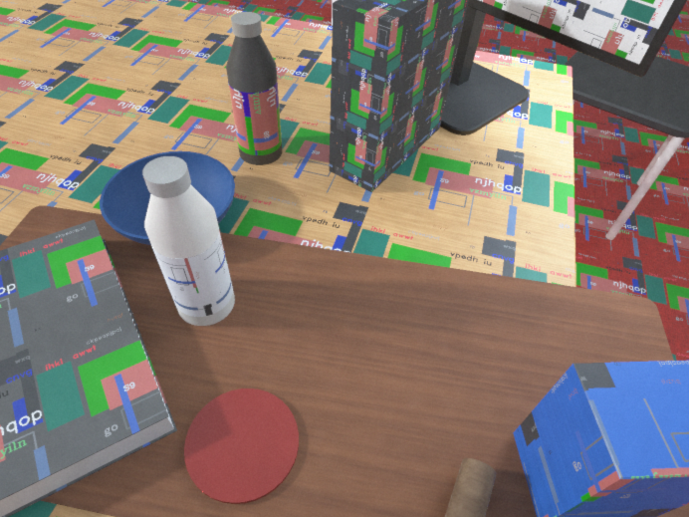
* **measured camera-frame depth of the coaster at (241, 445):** 359 millimeters
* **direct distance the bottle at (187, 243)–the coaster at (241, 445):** 159 millimeters
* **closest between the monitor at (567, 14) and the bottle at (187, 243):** the bottle
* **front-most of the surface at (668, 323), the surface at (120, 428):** the surface at (120, 428)
